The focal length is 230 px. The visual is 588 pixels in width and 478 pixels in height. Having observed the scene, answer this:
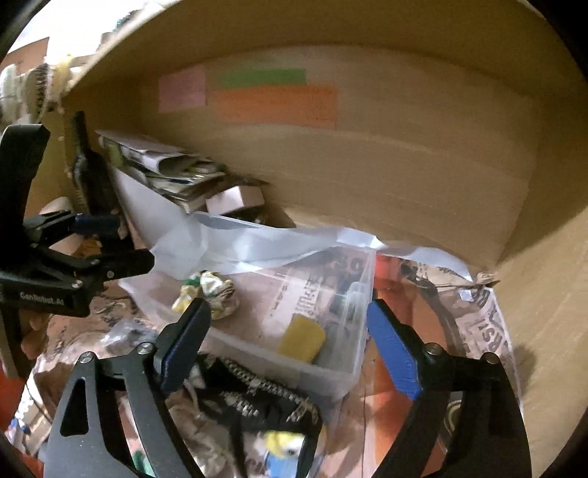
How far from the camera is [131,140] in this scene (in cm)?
30.0

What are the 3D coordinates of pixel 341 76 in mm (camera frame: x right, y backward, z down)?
(71, -237, -223)

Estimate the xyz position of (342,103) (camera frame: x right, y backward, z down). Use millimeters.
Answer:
(73, -260, -190)

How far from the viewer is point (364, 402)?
0.176m

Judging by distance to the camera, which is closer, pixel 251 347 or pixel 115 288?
pixel 251 347

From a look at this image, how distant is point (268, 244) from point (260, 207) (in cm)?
8.6

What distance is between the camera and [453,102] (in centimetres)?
18.9

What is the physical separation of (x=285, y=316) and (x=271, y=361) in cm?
11.2

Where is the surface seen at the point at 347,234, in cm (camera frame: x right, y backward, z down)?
(9.5, -35.7, -1.4)

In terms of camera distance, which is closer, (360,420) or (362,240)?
(360,420)

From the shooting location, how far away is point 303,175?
1.131ft

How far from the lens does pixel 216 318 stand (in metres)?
0.245

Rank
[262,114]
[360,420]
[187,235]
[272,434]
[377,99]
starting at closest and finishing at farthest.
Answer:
[272,434], [360,420], [377,99], [262,114], [187,235]

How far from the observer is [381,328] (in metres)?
0.092

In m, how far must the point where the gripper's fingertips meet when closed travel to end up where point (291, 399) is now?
0.080

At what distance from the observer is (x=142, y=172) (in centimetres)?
32.4

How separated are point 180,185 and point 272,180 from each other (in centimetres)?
15.2

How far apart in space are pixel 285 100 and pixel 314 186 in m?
0.143

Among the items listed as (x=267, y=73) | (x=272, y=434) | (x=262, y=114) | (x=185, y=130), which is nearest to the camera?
(x=272, y=434)

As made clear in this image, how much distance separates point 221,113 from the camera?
33.7 cm

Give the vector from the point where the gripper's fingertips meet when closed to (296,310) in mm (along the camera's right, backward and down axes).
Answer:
(8, -144, 47)

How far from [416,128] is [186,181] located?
1.116 ft

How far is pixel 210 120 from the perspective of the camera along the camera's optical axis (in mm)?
351

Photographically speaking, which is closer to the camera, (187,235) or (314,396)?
(314,396)

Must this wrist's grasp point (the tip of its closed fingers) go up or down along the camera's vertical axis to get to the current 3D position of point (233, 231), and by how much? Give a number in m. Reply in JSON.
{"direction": "up", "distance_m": 0.055}

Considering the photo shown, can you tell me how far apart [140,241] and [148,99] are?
34.9 centimetres

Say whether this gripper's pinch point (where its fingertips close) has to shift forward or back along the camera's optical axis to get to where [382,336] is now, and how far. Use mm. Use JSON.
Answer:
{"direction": "back", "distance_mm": 39}
